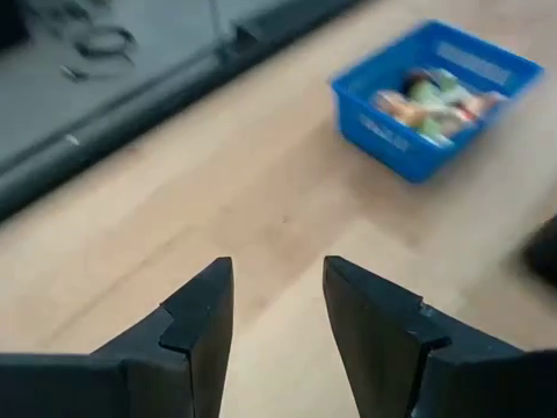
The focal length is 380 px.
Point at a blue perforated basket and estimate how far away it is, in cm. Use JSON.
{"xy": [438, 47], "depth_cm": 37.4}
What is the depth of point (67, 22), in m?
2.134
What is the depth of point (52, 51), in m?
1.976
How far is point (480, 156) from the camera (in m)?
0.342
